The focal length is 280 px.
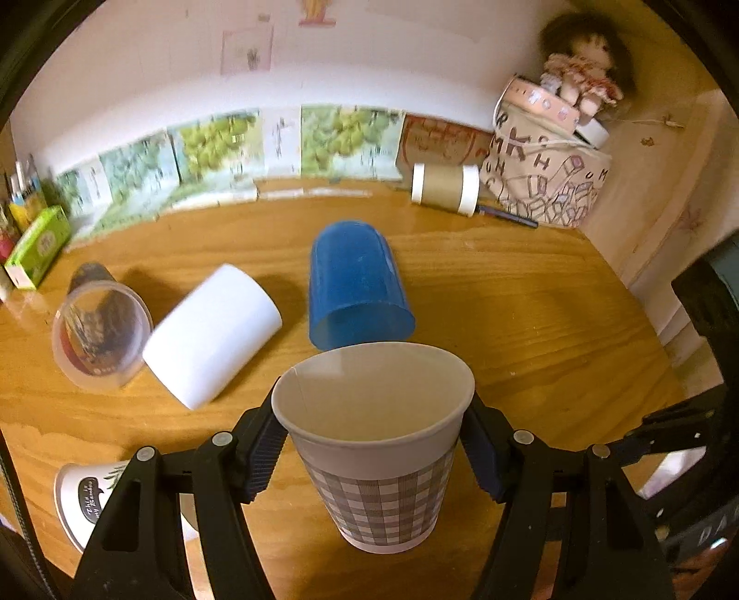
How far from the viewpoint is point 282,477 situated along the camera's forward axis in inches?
5.79

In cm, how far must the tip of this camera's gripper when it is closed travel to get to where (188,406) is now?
11.2

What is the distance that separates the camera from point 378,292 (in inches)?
6.77

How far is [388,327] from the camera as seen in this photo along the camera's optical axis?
0.189 metres

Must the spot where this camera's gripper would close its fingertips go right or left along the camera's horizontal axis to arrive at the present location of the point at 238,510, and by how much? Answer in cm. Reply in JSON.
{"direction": "left", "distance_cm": 3.0}

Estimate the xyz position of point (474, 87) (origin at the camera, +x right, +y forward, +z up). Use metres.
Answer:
(0.161, 0.321, 0.344)

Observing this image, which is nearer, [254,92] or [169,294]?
[169,294]

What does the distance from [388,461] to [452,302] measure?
209 millimetres

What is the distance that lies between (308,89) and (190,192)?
0.731 ft

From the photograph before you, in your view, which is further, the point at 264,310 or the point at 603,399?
the point at 603,399

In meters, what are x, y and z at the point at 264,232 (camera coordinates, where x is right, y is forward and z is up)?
(-0.115, 0.286, 0.082)

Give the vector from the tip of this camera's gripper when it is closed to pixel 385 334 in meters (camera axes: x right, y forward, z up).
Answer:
(0.011, 0.063, 0.017)

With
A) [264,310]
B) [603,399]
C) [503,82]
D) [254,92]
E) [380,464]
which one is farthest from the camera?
[503,82]

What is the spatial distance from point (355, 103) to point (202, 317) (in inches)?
14.02

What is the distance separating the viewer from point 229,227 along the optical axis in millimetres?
288

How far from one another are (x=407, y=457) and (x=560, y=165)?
1.398ft

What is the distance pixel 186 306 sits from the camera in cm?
15.3

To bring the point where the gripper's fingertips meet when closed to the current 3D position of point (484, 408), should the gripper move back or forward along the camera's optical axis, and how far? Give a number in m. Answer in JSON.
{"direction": "back", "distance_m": 0.042}

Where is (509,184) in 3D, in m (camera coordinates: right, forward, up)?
(0.213, 0.370, 0.190)

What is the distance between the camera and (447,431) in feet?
0.243

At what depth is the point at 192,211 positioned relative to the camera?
30.3 cm

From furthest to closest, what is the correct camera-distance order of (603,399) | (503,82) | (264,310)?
1. (503,82)
2. (603,399)
3. (264,310)

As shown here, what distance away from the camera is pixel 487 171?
42.2cm

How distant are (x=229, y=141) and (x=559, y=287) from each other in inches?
19.48

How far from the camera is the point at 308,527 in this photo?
0.423ft

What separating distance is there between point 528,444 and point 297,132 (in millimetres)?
437

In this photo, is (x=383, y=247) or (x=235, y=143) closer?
(x=383, y=247)
